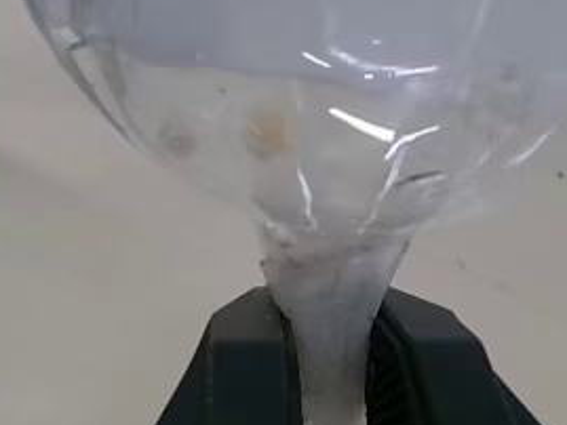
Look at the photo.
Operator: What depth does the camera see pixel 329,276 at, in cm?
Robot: 8.3 cm
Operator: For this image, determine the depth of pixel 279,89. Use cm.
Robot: 12.5 cm
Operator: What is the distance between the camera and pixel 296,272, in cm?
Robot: 8.3 cm
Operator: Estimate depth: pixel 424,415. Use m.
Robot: 0.070 m
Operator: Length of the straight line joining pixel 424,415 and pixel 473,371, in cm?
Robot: 0.8 cm
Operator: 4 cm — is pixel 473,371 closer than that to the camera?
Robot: no
